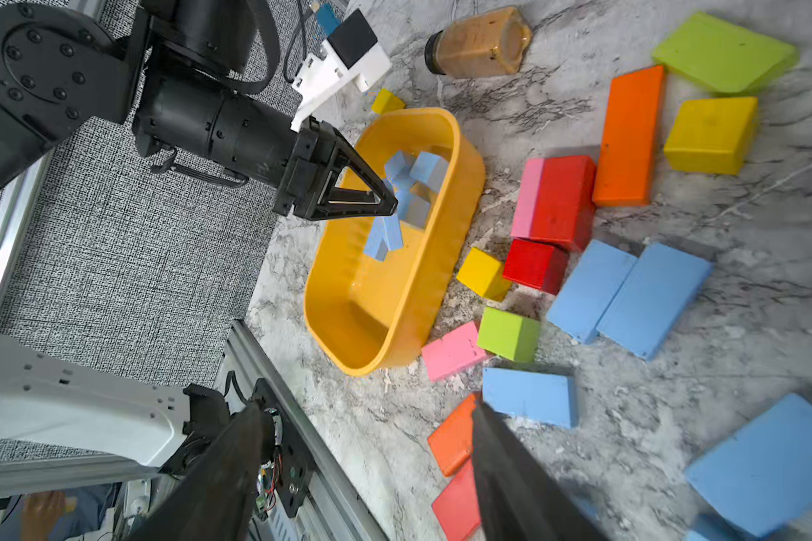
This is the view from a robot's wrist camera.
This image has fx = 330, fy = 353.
Please estimate the real-world length of the blue block @ column 594, row 281, taking its longest visible dimension. Report lengths in cm. A rough figure will do. Tell me briefly. Looks like 6 centimetres.
